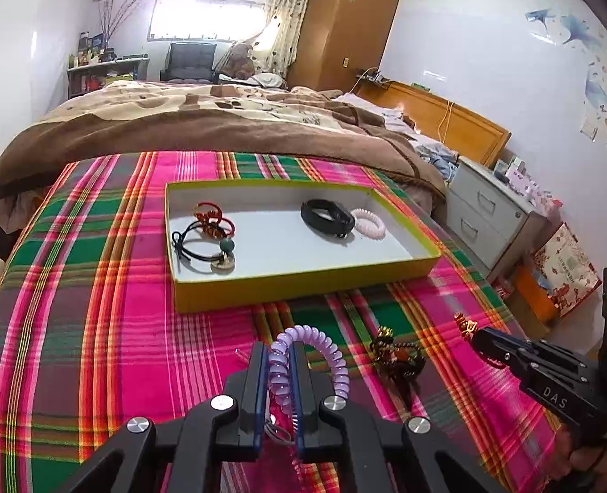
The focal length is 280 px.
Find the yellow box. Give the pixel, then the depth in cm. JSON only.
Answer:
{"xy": [306, 285], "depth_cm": 21.5}

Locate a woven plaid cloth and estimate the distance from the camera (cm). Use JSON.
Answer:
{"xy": [105, 323], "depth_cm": 15.1}

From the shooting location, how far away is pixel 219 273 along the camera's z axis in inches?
8.64

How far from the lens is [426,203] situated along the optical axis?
103.4 cm

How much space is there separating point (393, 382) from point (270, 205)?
0.774 feet

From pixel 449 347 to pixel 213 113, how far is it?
921 millimetres

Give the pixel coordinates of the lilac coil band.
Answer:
(328,346)

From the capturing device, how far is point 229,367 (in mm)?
160

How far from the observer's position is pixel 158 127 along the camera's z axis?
0.65m

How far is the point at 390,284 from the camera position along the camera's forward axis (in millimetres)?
276

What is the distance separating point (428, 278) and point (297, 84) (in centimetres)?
265.1

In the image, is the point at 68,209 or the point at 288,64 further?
the point at 288,64

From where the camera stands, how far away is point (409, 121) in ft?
5.56

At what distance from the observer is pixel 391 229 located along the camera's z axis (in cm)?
36.0

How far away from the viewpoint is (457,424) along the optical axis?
0.527ft

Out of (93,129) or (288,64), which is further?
(288,64)

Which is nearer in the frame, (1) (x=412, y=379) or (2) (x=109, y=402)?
(2) (x=109, y=402)

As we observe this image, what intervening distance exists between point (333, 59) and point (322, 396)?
2.52 meters

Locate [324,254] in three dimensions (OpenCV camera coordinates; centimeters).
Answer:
(2.2, 0.8, 27.9)

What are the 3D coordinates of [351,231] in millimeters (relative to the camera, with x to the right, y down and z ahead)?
(56, -19, 320)
